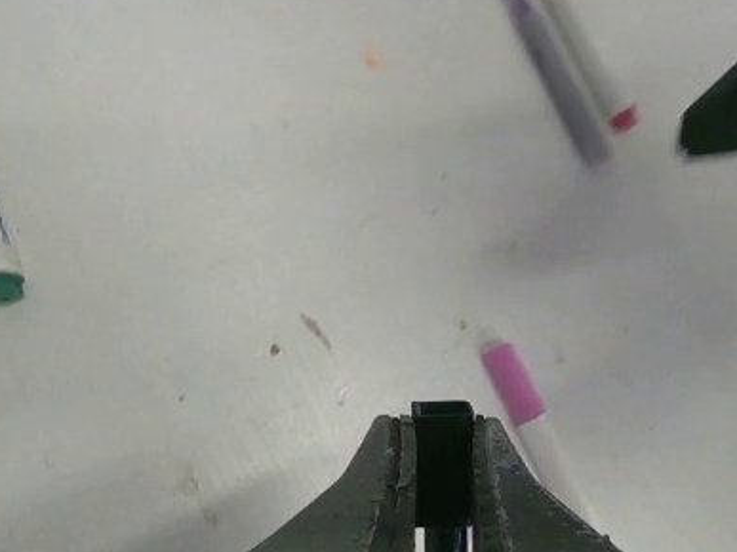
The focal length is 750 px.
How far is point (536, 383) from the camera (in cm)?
29.4
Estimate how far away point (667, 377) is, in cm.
31.7
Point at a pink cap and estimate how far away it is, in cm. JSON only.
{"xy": [499, 358], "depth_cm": 28.7}
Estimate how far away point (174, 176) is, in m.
0.27
